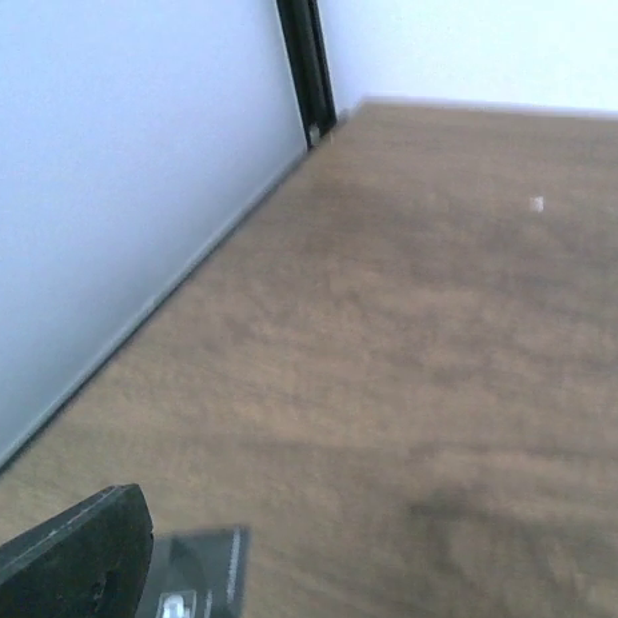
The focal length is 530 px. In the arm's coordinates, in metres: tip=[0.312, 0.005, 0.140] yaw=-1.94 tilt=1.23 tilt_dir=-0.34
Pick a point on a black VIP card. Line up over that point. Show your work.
Black VIP card: pixel (191, 601)
Spot straight below the gripper: below the picture
Error right in the picture ≈ -0.094 m
Error up in the picture ≈ 0.029 m
Picture right, in the arm's axes = (cos(yaw), sin(yaw)) = (cos(-1.94), sin(-1.94)) = (-0.361, -0.933)
Picture up, in the arm's axes = (-sin(yaw), cos(yaw)) = (0.933, -0.361)
Move = error right * picture right + error up * picture up = -0.094 * (-0.361, -0.933) + 0.029 * (0.933, -0.361) = (0.061, 0.077) m
Target = tip + move = (0.312, 0.005) + (0.061, 0.077) = (0.373, 0.082) m
Distance to move = sqrt(0.061^2 + 0.077^2) = 0.098 m
Lined up to begin with (within 0.02 m)? 0.098 >= 0.02, so no
